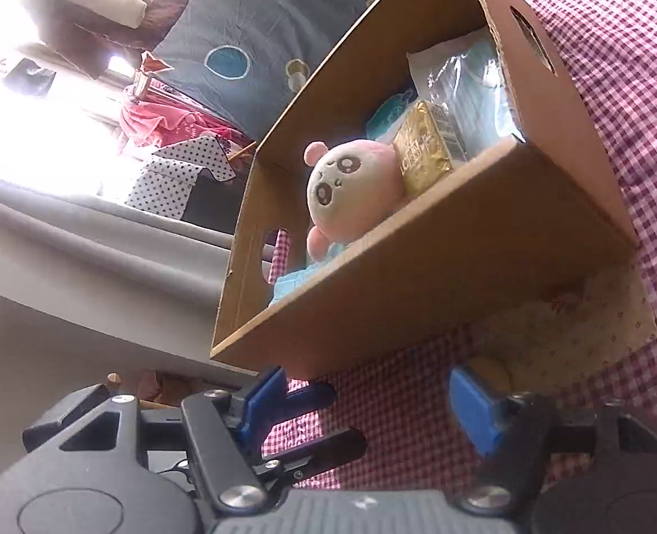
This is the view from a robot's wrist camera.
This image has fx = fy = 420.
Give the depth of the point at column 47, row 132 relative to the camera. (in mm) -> Maybe 2073 mm.
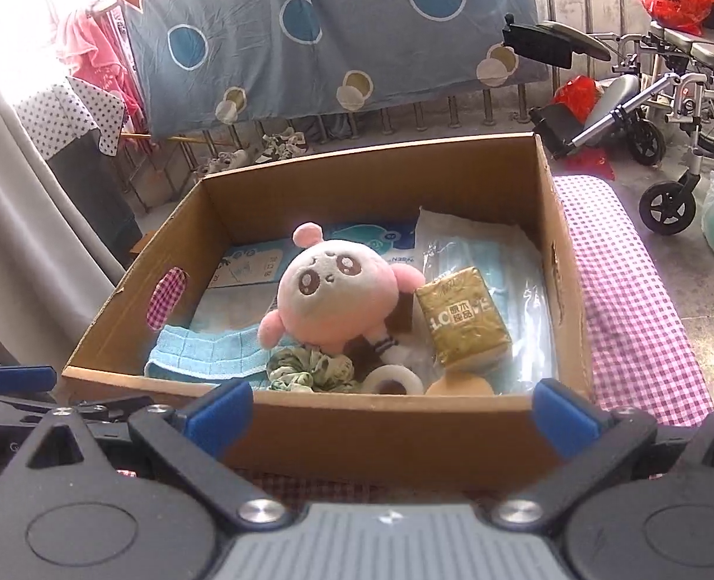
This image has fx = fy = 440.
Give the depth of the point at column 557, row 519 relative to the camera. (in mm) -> Maybe 57 mm.
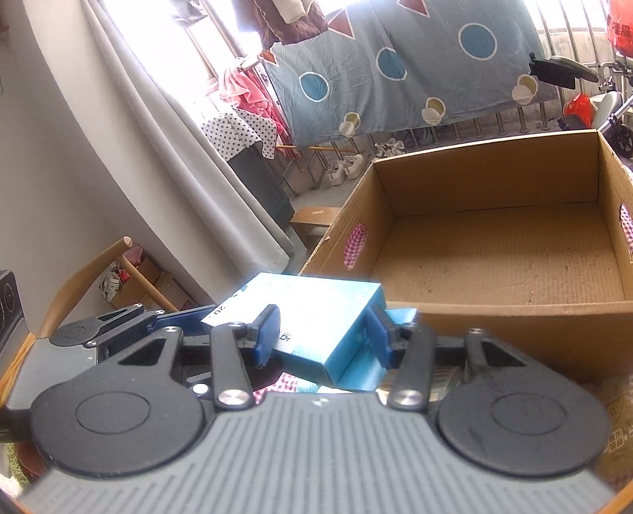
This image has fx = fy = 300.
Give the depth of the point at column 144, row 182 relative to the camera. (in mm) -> Maybe 1076 mm.
